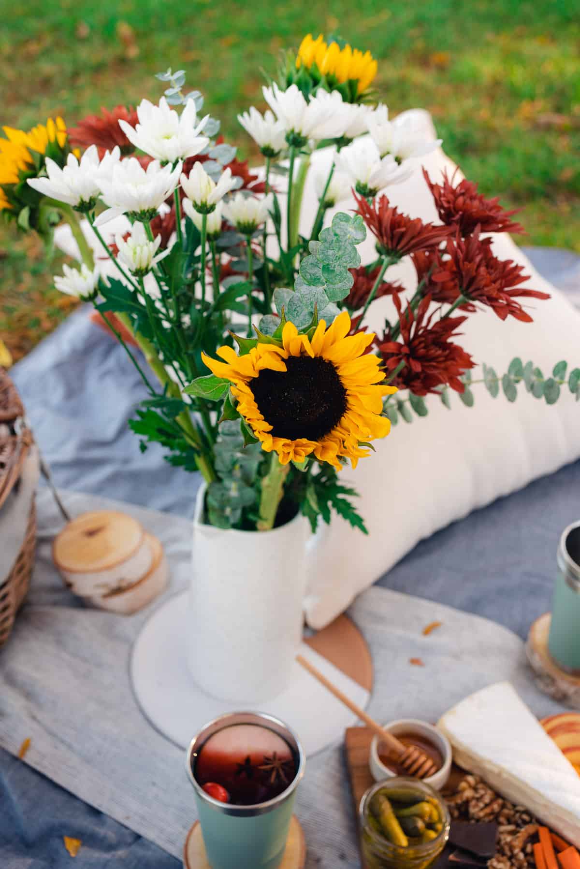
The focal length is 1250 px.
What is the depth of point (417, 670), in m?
1.208
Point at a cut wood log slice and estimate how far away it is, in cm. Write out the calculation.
Pixel: (101, 553)
Endpoints: (54, 562), (146, 544)
Size in the image = √((146 − 54)² + (562 − 544)²) = 94 px
Actual size ≈ 9.2 cm
Distance = focal length × actual size / size in the image = 1250 × 9.2 / 94 = 122.3 cm
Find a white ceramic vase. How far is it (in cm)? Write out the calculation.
Pixel: (246, 607)
Endpoints: (239, 701), (251, 531)
Size in the image = √((251 − 239)² + (701 − 531)²) = 170 px
Actual size ≈ 14.7 cm
Distance = focal length × actual size / size in the image = 1250 × 14.7 / 170 = 108.1 cm
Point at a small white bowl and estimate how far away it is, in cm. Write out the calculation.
Pixel: (420, 732)
Endpoints: (370, 747), (452, 753)
Size in the image = √((452 − 370)² + (753 − 747)²) = 82 px
Actual size ≈ 7.0 cm
Distance = focal length × actual size / size in the image = 1250 × 7.0 / 82 = 106.7 cm
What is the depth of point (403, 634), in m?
1.245
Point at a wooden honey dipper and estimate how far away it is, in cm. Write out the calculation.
Pixel: (391, 741)
Endpoints: (296, 656), (431, 774)
Size in the image = √((431 − 296)² + (774 − 656)²) = 179 px
Actual size ≈ 15.2 cm
Distance = focal length × actual size / size in the image = 1250 × 15.2 / 179 = 106.1 cm
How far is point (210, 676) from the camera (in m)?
1.135
